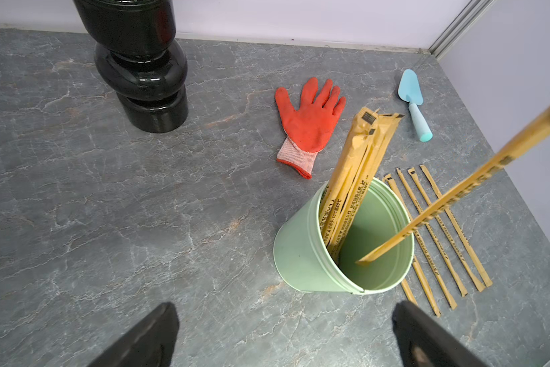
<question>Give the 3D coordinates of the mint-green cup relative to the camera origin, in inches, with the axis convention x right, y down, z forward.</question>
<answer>(1.1, 3.0, 8.8)</answer>
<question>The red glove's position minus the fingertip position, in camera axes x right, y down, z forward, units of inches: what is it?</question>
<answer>(2.0, -6.4, 13.1)</answer>
